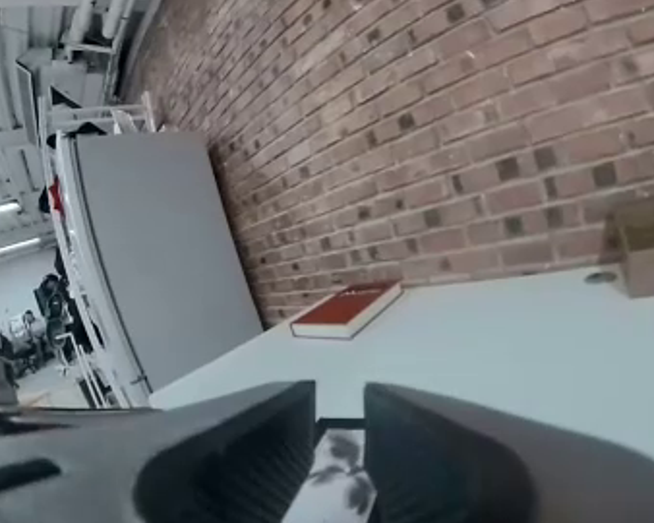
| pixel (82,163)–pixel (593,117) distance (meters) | 1.299 |
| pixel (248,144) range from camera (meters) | 0.997 |
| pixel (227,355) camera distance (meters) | 0.662 |
